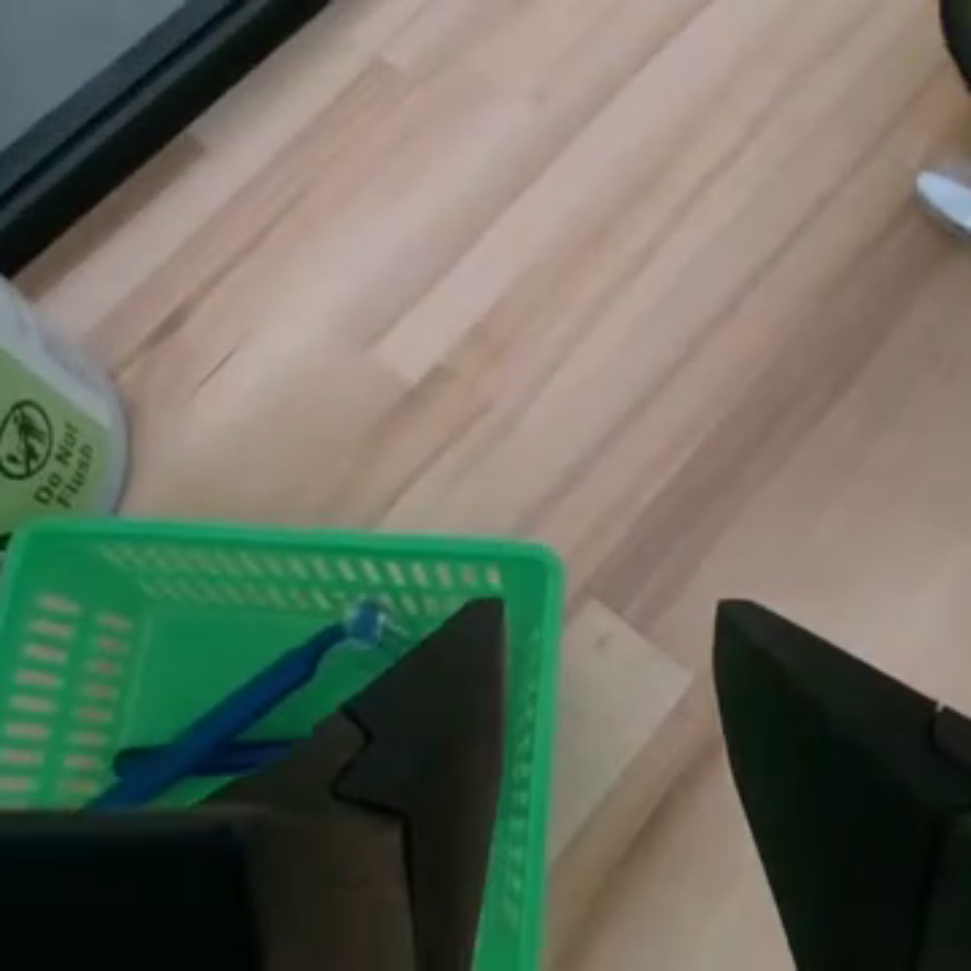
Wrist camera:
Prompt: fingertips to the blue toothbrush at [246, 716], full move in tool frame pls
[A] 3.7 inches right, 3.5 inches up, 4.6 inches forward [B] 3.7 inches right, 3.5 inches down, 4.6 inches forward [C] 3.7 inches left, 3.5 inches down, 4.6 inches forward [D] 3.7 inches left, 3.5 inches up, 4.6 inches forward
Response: [C] 3.7 inches left, 3.5 inches down, 4.6 inches forward

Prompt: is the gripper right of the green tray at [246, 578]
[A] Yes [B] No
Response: [A] Yes

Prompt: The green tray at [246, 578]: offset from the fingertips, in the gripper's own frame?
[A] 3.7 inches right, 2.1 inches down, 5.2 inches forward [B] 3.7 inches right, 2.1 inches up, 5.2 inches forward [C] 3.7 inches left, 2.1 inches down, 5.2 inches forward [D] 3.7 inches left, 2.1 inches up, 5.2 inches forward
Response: [C] 3.7 inches left, 2.1 inches down, 5.2 inches forward

